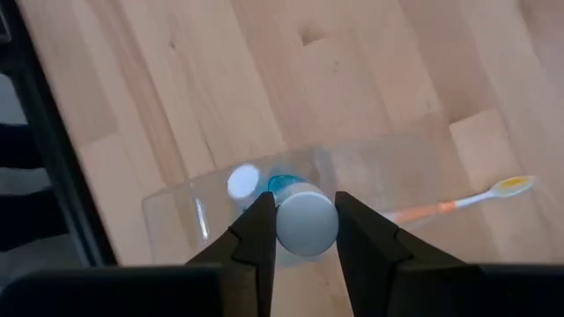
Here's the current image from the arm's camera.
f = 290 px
Estimate the distance that separates the pinkish toothbrush @ (458, 202) and pixel (330, 164). Answer in cm. Leave out the unit.
12

How far from the camera would you say the pinkish toothbrush @ (458, 202) is in cm? Leave out the unit.
25

what is the distance from camera to pixel (464, 47) minus the distance to pixel (260, 240)
Answer in cm. Leave out the unit.
19

Estimate, in the real 3D scene, the distance from pixel (464, 47) to pixel (523, 39). Answer in cm. Leave out the unit.
5

